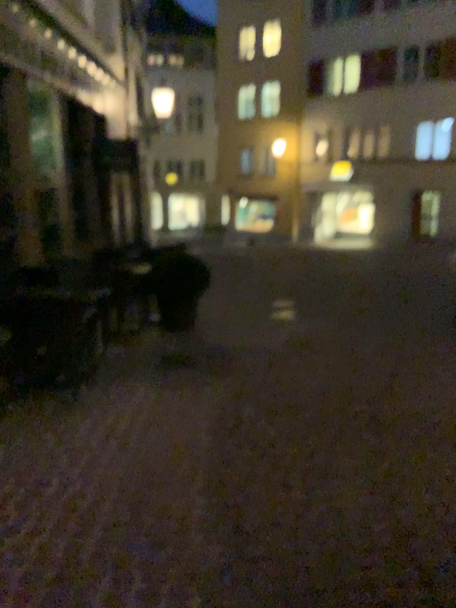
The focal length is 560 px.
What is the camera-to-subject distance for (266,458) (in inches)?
118

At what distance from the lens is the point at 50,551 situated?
2.21 metres

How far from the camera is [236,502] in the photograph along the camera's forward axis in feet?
8.34

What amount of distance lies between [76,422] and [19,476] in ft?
2.80

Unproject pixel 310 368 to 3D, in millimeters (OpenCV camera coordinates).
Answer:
(599, 467, 4036)

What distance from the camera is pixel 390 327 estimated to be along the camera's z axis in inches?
184

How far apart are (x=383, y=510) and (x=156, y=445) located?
1.39m

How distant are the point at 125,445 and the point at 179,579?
131 centimetres

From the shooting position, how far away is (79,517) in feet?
8.07

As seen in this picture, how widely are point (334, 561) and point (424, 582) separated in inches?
12.6

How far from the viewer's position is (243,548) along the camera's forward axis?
2.21 meters

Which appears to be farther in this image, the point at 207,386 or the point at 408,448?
the point at 207,386

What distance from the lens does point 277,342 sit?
4.61 m

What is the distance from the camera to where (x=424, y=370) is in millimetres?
3739

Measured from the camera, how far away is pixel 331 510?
2.45 metres

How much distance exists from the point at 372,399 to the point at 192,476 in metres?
1.24

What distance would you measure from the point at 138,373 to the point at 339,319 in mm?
1882

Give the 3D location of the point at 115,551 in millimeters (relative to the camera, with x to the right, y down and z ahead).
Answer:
(-445, 975, 2214)

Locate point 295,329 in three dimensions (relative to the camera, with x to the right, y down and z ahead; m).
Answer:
(0.59, 0.23, 4.86)
